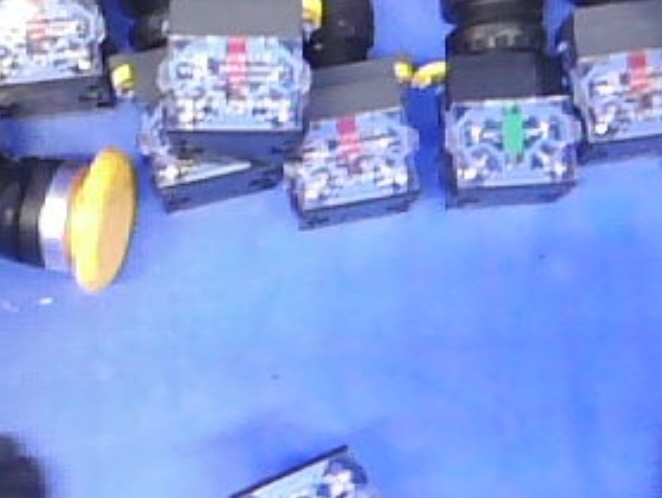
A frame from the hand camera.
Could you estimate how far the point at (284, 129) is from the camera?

11.1 inches.

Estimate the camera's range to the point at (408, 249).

13.0 inches.

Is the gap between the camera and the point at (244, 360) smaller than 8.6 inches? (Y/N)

N.

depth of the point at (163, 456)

12.4 inches.

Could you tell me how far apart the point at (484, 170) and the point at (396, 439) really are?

3.0 inches.

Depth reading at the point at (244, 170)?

12.2 inches.

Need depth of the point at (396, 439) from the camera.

12.5 inches.

